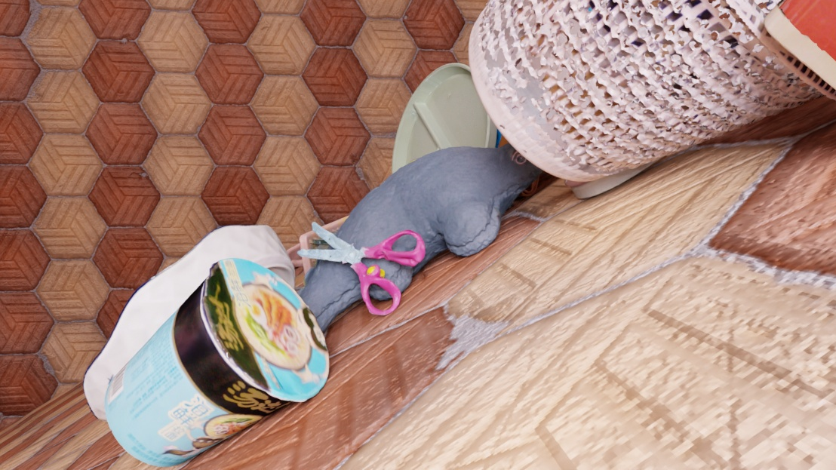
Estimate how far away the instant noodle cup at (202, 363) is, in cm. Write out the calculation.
Endpoints: (291, 286), (136, 459)
Real size ≈ 15.9 cm
Apparent size = sqrt((291 - 136)^2 + (459 - 286)^2) = 232 px
Focal length ≈ 690 px
Distance from the camera = focal length * real size / apparent size = 690 * 15.9 / 232 = 47.3 cm
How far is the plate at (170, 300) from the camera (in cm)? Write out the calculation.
Endpoints: (83, 381), (281, 241)
Real size ≈ 21.1 cm
Apparent size = sqrt((281 - 83)^2 + (381 - 241)^2) = 242 px
Distance from the camera = focal length * real size / apparent size = 690 * 21.1 / 242 = 60.2 cm
